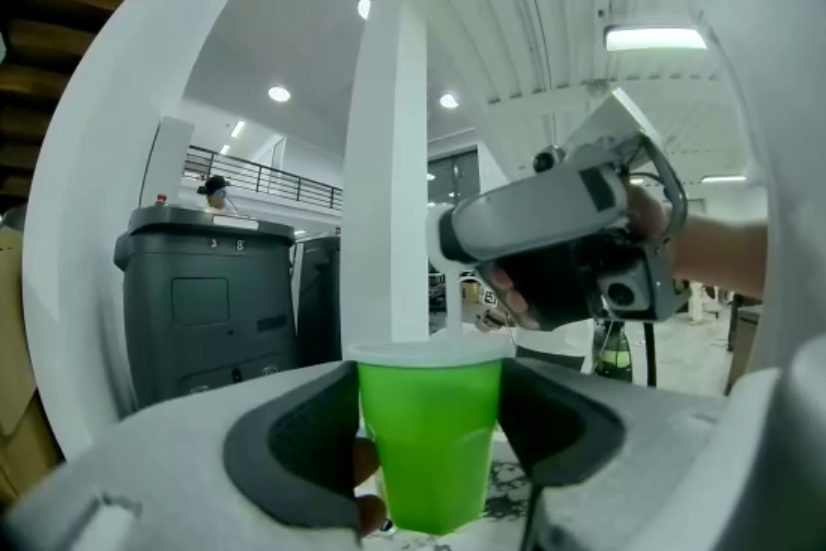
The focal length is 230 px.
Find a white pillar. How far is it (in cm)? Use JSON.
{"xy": [386, 158], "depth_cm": 66.5}
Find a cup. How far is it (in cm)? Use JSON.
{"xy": [428, 395], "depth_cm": 6.9}
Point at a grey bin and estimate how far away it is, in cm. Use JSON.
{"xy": [232, 286], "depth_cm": 51.2}
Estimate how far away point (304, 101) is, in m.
3.814
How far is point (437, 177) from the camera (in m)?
5.728
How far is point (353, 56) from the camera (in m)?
2.945
